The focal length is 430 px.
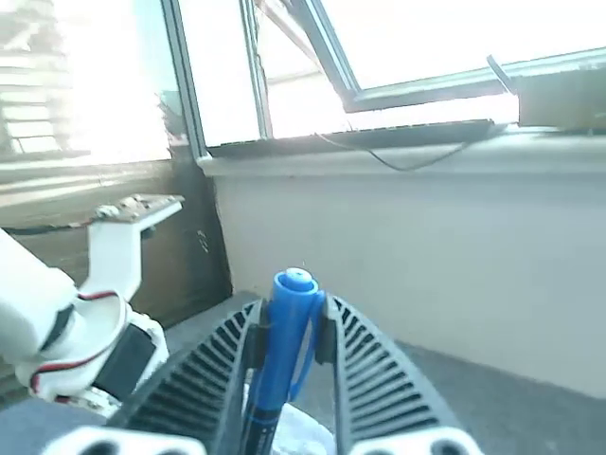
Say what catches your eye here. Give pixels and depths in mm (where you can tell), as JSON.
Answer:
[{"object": "window", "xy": [426, 48]}, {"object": "pen", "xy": [285, 352], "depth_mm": 130}]

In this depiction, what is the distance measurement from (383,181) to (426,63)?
52.1 cm

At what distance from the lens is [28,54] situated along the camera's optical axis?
0.642 m

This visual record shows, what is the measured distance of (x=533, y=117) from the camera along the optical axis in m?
0.444

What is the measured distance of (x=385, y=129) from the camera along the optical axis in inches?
20.62

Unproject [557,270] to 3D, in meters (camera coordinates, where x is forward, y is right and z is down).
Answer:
(0.470, 0.266, 0.047)

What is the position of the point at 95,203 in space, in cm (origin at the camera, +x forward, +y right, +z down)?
(72.7, -37.3, -4.2)

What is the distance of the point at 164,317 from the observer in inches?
32.51

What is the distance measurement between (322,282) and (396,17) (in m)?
0.631

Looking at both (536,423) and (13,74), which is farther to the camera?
(13,74)

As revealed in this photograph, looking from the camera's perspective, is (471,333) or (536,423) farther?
(471,333)

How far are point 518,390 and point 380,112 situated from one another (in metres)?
0.784

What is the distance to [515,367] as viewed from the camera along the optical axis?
51.6 cm

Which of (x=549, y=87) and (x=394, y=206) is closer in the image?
(x=549, y=87)

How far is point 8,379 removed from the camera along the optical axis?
632mm

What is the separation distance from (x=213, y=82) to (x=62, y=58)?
0.273 metres

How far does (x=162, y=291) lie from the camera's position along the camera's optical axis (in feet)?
2.694

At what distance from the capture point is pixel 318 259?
2.308 feet
